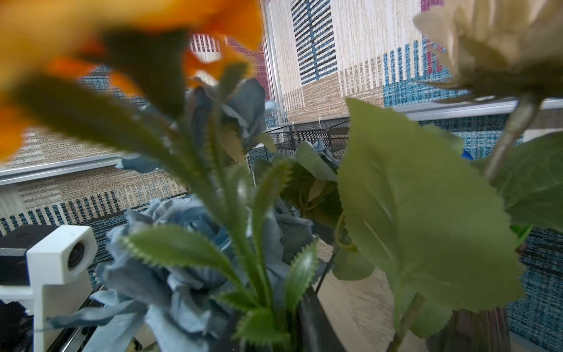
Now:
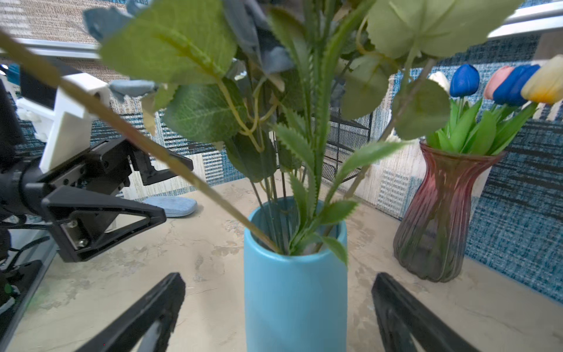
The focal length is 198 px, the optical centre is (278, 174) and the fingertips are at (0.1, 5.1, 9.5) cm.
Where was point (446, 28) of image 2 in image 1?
[429, 276]
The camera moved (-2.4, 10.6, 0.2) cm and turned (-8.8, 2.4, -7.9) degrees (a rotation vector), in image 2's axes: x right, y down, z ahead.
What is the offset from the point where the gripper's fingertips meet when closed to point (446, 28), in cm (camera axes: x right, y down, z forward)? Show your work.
In image 1: (429, 276)
Lens distortion: small
Without the rotation = (429, 276) rotated by (8.8, -2.4, 7.9) degrees = (395, 255)
Disparity in y = 255 − 28 = 227 px
Pixels from centre = 255 − 174 = 81 px
Depth = (focal length × move down − pixels from centre × move ahead) / disparity = (198 × 10.6 − 81 × 0.2) / 227 = (2098.8 − 16.2) / 227 = 2082.6 / 227 = 9.2 cm
Right of the camera ≈ 7.8 cm
Down from the camera ≈ -6.3 cm
Offset = (right, down, depth) − fingertips = (7.8, -6.3, 9.2) − (0.1, 5.1, 9.5) = (7.7, -11.4, -0.3) cm
Would closing now pinch that exact spot? no
